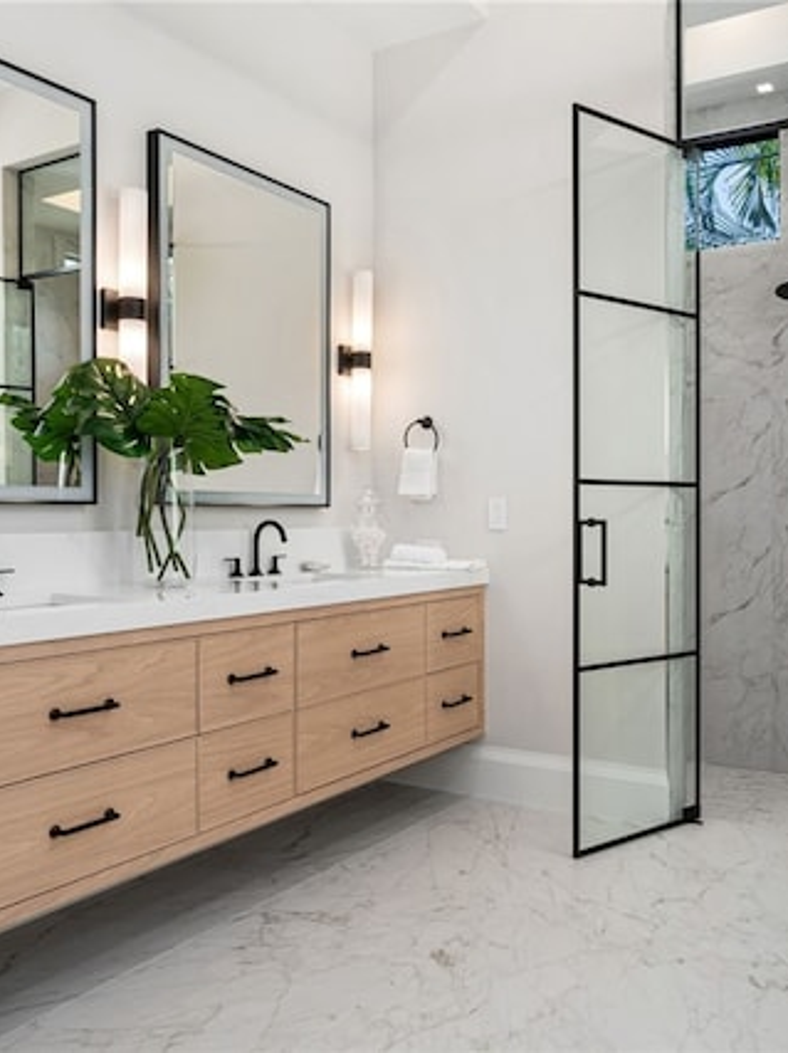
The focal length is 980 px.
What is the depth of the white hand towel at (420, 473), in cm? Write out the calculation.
Opposite edges: (417, 446), (417, 500)
Real size ≈ 21.4 cm
Apparent size = 500 - 446 = 54 px
Depth = focal length × real size / apparent size = 980 × 21.4 / 54 = 388.4 cm
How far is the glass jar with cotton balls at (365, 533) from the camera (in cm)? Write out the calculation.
Opposite edges: (362, 491), (378, 566)
Real size ≈ 30.4 cm
Apparent size = √((378 - 362)² + (566 - 491)²) = 77 px
Depth = focal length × real size / apparent size = 980 × 30.4 / 77 = 386.9 cm
